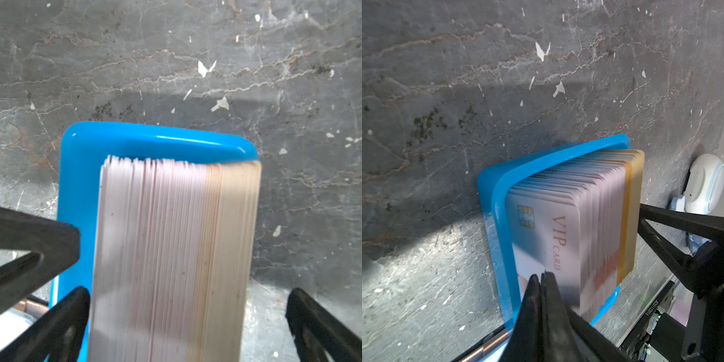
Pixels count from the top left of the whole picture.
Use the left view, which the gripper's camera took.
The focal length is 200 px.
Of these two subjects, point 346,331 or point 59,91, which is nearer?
point 346,331

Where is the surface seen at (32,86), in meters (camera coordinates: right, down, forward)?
(-0.110, -0.066, 0.157)

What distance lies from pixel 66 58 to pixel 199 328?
7.02 inches

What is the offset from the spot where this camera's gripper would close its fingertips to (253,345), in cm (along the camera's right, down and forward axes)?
(4.0, 4.6, 3.1)

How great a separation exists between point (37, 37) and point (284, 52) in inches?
6.86

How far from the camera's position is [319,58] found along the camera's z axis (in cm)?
11.5

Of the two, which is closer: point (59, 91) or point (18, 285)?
point (18, 285)

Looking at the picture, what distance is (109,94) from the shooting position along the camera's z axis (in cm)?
14.4

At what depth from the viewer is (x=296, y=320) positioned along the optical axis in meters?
0.085

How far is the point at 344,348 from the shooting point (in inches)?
2.33

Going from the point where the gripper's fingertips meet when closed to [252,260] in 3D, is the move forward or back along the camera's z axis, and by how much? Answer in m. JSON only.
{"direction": "forward", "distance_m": 0.030}

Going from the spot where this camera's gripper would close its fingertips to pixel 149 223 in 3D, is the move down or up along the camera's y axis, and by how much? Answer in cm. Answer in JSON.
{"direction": "up", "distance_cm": 3.5}

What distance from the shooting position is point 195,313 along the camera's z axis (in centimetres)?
8.1

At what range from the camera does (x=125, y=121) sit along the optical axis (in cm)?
14.2

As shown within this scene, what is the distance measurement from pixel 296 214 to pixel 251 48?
9.8 centimetres

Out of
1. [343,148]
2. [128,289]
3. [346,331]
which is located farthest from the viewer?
[343,148]

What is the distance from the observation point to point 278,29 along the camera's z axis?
0.391 feet

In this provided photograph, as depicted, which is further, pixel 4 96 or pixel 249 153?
pixel 4 96

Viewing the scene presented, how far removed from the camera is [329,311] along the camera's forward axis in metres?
0.116

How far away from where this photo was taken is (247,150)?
0.081 metres

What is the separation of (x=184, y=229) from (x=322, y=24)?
0.135 m

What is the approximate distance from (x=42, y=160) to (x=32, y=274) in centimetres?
10.0

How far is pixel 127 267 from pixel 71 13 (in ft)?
0.550

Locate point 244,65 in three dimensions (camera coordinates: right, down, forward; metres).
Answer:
(0.040, -0.067, 0.124)

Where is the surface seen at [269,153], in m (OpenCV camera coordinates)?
(0.054, -0.016, 0.122)

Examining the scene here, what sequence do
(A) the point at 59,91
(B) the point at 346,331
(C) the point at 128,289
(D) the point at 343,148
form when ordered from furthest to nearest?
(A) the point at 59,91
(D) the point at 343,148
(C) the point at 128,289
(B) the point at 346,331

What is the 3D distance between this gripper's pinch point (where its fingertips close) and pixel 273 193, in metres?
0.073
